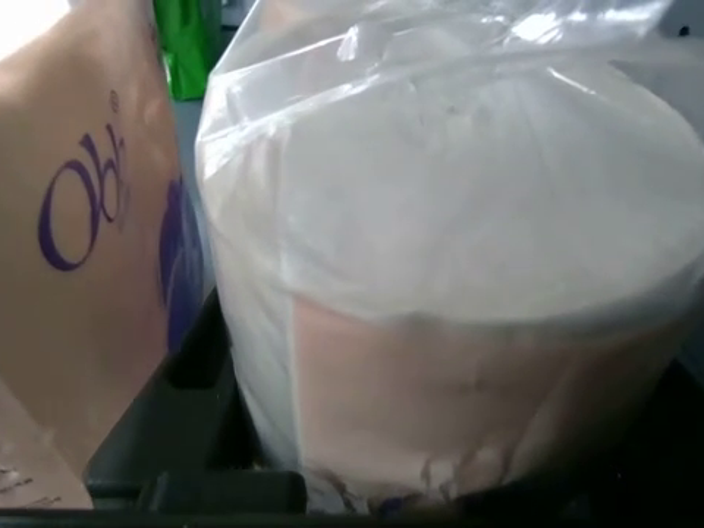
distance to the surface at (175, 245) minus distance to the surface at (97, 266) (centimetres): 4.7
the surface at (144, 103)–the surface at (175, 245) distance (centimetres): 4.5
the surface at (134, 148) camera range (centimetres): 11.9
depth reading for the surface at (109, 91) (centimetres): 10.4
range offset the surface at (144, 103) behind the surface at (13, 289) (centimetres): 3.8
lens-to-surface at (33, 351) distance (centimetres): 9.5
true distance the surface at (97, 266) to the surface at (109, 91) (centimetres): 3.7
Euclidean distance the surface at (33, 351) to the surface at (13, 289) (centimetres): 1.5
